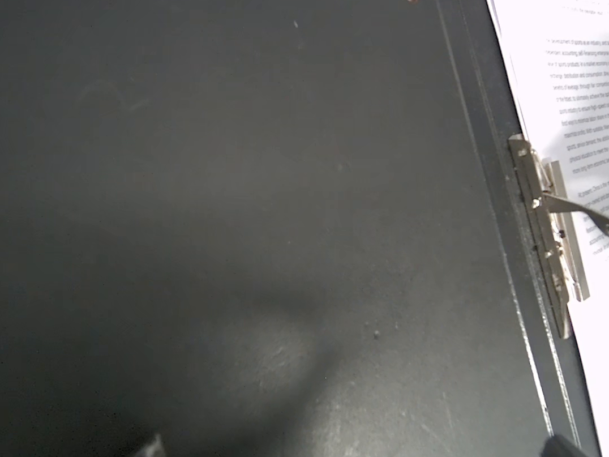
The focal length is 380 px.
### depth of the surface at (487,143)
Looks like 168 mm.

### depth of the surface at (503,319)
Looks like 157 mm.

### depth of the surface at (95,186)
Looks like 102 mm.

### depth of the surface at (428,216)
Looks like 146 mm.

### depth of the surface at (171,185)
Looks like 109 mm.

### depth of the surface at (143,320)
Looks like 102 mm.

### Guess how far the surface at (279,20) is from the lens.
Looks like 131 mm.

